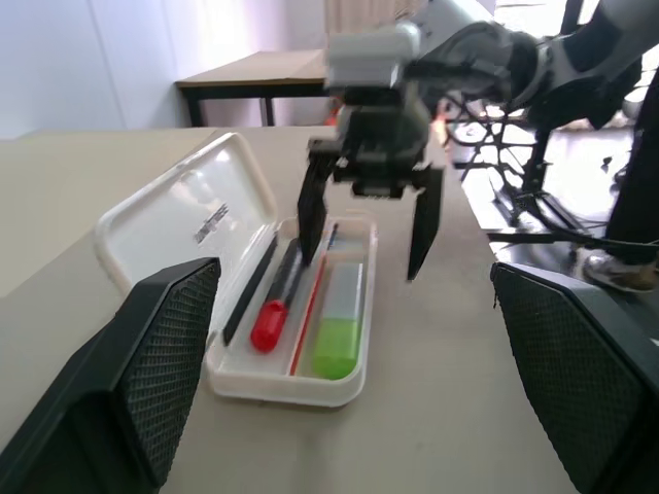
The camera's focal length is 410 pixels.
How far is point (305, 406) away from the red marker at (270, 320)?
Options: 6.1 cm | 10.9 cm
6.1 cm
Give me the range from the camera to the red marker at (270, 320).
Options: 24.5 cm | 35.0 cm | 12.0 cm | 17.2 cm
24.5 cm
In this picture, how far from the camera is point (235, 192)?
Options: 31.2 cm | 3.8 cm | 7.6 cm | 15.4 cm
31.2 cm
